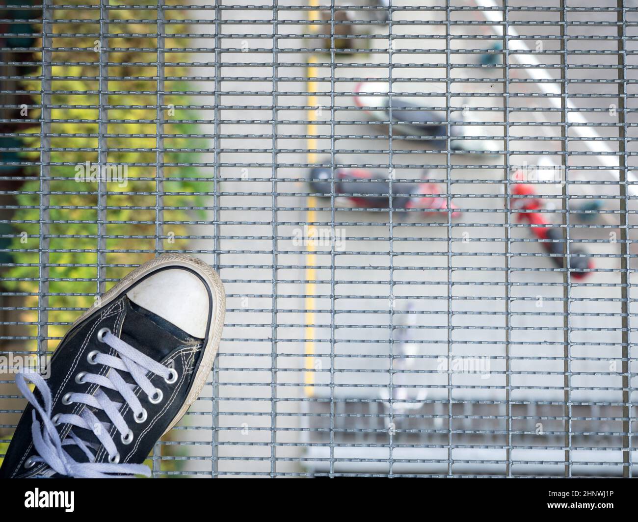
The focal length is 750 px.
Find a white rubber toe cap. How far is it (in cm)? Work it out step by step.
Location: (175, 299)
Opposite edges: (140, 282), (208, 316)
Size in the image = √((208 - 140)² + (316 - 282)²) = 76 px
Real size ≈ 6.0 cm
Distance from the camera = focal length · real size / size in the image = 750 · 6.0 / 76 = 59.2 cm
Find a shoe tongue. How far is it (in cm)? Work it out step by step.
Location: (146, 343)
Opposite edges: (72, 457), (159, 317)
Size in the image = √((159 - 72)² + (457 - 317)²) = 165 px
Real size ≈ 13.0 cm
Distance from the camera = focal length · real size / size in the image = 750 · 13.0 / 165 = 59.1 cm
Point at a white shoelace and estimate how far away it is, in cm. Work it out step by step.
Location: (88, 417)
Opposite edges: (28, 468), (146, 356)
Size in the image = √((146 - 28)² + (468 - 356)²) = 163 px
Real size ≈ 12.7 cm
Distance from the camera = focal length · real size / size in the image = 750 · 12.7 / 163 = 58.4 cm
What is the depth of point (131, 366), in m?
0.591
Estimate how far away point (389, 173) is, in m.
0.610
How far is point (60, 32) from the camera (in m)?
0.720
